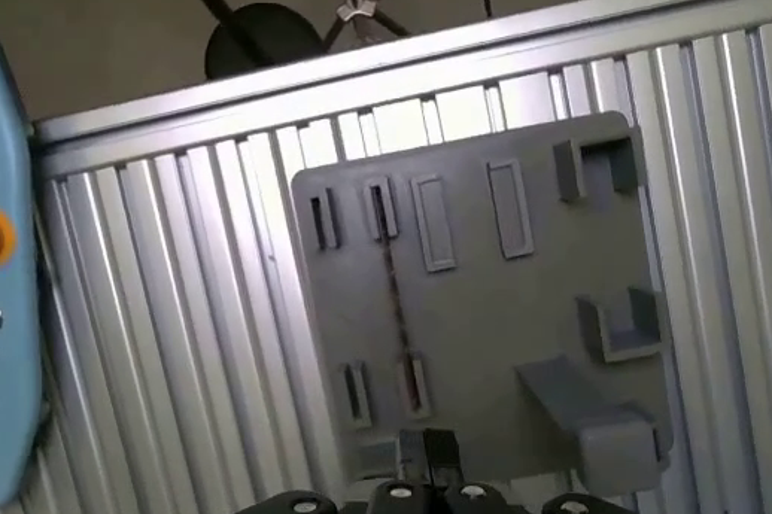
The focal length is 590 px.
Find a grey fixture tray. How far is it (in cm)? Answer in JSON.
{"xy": [535, 318], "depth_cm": 36.4}
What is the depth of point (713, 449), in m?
0.376
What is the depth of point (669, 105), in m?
0.357
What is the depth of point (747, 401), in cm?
37.2
